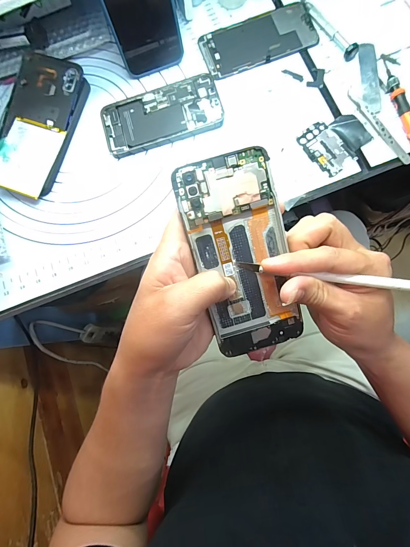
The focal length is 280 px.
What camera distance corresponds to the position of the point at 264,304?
0.23 metres

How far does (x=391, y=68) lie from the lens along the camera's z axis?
1.112ft

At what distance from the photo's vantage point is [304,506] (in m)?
0.20

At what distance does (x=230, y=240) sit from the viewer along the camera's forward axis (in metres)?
0.22

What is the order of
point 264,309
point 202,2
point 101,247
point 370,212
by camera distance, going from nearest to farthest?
point 264,309
point 101,247
point 202,2
point 370,212

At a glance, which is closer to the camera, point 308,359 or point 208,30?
point 208,30

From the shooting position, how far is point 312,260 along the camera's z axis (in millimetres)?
200

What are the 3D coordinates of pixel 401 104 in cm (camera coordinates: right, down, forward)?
(22.3, -19.2, 32.0)

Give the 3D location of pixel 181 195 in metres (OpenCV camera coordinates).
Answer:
(-0.017, -0.057, 0.205)

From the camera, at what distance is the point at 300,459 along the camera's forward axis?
0.24 m

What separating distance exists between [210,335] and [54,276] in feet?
0.69

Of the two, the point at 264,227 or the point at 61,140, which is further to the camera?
the point at 61,140

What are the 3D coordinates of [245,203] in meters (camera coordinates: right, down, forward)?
(0.030, -0.052, 0.209)

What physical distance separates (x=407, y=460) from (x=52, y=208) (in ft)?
1.46

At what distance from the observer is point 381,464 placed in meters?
0.23

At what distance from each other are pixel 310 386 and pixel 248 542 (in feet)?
0.79

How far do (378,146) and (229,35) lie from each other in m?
0.23

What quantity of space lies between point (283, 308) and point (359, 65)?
12.59 inches

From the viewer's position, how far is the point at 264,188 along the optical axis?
20.8 cm

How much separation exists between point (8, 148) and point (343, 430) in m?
0.48

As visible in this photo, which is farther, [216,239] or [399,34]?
[399,34]

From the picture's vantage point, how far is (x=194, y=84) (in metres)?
0.34

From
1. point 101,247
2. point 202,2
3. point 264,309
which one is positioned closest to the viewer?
point 264,309
